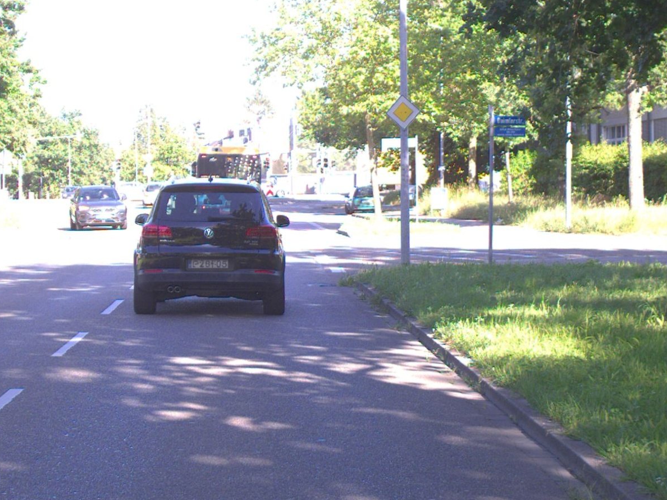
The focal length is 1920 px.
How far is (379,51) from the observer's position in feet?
198

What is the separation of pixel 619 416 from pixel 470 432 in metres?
1.12

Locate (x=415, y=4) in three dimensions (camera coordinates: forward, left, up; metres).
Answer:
(63.54, -2.69, 8.07)

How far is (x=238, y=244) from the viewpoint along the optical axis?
72.9 feet

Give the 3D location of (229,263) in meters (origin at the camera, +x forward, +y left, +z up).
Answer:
(22.25, 1.21, -0.15)

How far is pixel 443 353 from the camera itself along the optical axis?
18.2 m

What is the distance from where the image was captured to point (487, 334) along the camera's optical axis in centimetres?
1756

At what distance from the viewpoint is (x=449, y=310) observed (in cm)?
2112

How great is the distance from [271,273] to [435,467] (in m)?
11.3

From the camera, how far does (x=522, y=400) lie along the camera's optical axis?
13.6 metres

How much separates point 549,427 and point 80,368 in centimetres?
567

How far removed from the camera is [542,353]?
1543cm

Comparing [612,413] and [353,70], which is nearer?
[612,413]

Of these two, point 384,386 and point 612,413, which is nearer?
point 612,413

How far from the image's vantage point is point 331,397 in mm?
14414

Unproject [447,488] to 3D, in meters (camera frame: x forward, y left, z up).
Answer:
(10.06, -0.59, -1.23)

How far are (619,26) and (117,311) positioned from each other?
7.48 metres

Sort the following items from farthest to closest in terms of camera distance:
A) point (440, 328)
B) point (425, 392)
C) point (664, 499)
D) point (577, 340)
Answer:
point (440, 328), point (577, 340), point (425, 392), point (664, 499)

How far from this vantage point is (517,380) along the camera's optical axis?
1418 centimetres

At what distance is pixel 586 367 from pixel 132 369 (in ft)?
14.0

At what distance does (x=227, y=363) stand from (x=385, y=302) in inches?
367

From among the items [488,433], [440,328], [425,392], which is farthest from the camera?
[440,328]

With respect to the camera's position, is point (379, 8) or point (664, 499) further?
point (379, 8)
